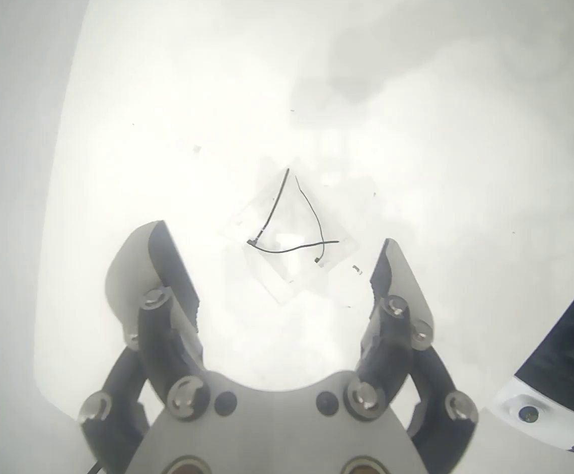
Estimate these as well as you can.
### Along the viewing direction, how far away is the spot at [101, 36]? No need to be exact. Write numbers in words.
Twenty-three centimetres.

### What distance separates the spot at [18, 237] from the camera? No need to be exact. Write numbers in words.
Thirty-two centimetres.

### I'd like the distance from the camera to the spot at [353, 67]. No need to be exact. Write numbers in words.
Twenty-one centimetres.

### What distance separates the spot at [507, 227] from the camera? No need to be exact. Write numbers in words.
Twenty-two centimetres.

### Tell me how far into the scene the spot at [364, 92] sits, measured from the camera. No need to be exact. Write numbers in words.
Twenty-one centimetres.

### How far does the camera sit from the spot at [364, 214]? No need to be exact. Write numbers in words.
Twenty-four centimetres.

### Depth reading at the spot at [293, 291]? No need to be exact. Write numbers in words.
Twenty-seven centimetres.

